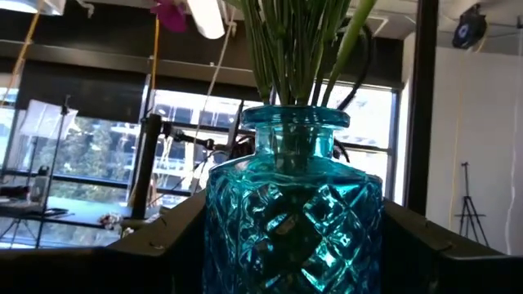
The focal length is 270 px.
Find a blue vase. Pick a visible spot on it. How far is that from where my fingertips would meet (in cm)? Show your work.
Where the fingertips would meet: at (288, 195), depth ≈ 11.0 cm
Blue vase: at (292, 217), depth ≈ 6.8 cm
Forward = object depth − fingertip depth = 6.8 − 11.0 = -4.2 cm
Right of the fingertips ≈ -0.3 cm
Down from the fingertips ≈ -0.1 cm
Straight-line distance = √(forward² + right² + down²) = √((-4.2)² + (-0.3)² + (-0.1)²) = 4.2 cm
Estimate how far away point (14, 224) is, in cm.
235.7
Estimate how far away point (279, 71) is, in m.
0.095
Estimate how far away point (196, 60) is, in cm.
265.2
